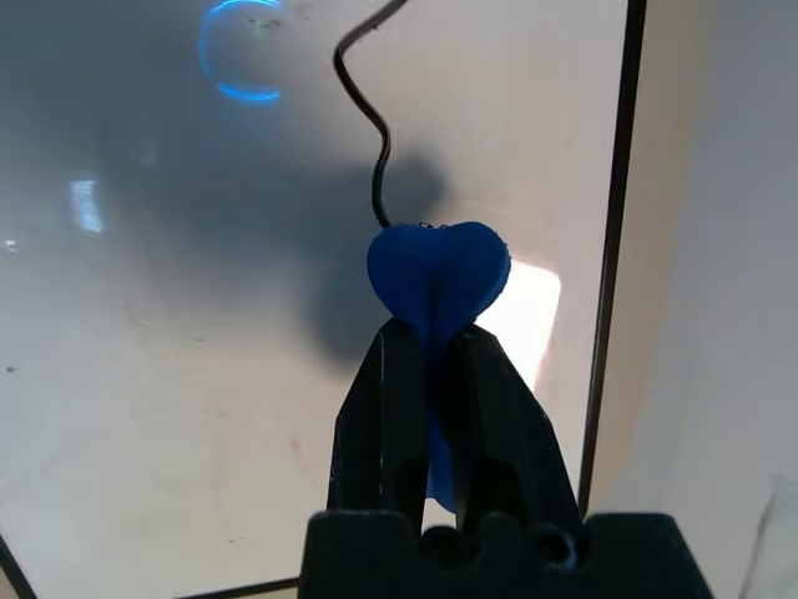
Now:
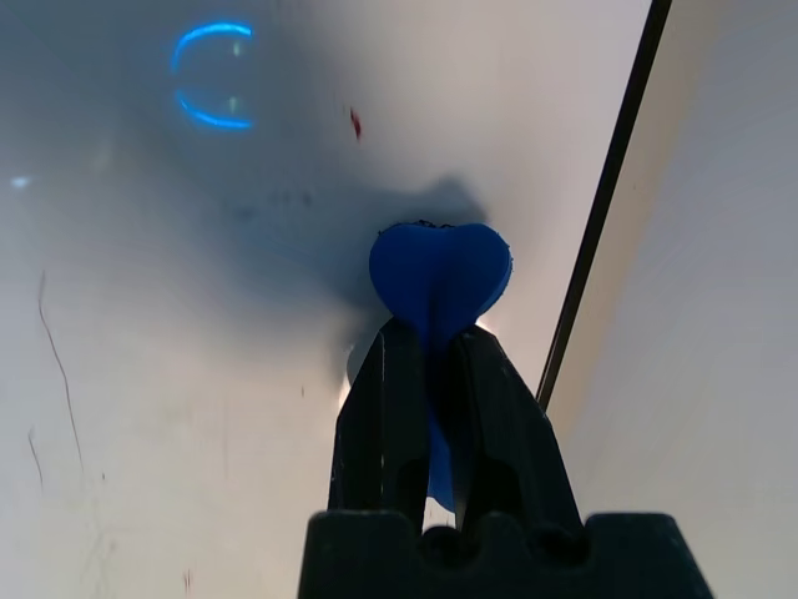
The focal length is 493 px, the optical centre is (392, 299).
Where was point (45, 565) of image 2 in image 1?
[157, 444]
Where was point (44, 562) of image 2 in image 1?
[155, 440]
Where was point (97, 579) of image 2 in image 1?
[206, 455]
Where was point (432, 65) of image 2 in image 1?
out of view
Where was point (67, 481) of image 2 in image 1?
[160, 351]
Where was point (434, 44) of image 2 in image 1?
out of view
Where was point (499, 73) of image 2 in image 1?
out of view
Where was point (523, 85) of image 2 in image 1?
out of view
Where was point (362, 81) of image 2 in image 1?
out of view
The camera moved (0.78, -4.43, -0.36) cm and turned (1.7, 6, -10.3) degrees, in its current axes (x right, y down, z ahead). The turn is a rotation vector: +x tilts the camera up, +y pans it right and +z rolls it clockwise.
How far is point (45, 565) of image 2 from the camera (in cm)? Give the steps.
In image 1: (157, 444)
Lens distortion: small
With the camera's turn undone = (157, 444) rotated by (-1.7, -6, 10.3) degrees = (62, 417)
Shift in y = 417 - 565 = -148 px
Pixels from centre = 417 - 299 = 118 px
Depth = (focal length * move down - pixels from centre * move ahead) / shift = (493 * (-4.43) - 118 * (-0.36)) / (-148) = (-2183.99 - (-42.48)) / (-148) = -2141.51 / (-148) = 14.5 cm
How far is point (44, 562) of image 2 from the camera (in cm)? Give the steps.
In image 1: (155, 440)
Lens distortion: small
With the camera's turn undone = (155, 440) rotated by (-1.7, -6, 10.3) degrees = (61, 412)
Shift in y = 412 - 562 = -150 px
Pixels from centre = 412 - 299 = 113 px
Depth = (focal length * move down - pixels from centre * move ahead) / shift = (493 * (-4.43) - 113 * (-0.36)) / (-150) = (-2183.99 - (-40.68)) / (-150) = -2143.31 / (-150) = 14.3 cm
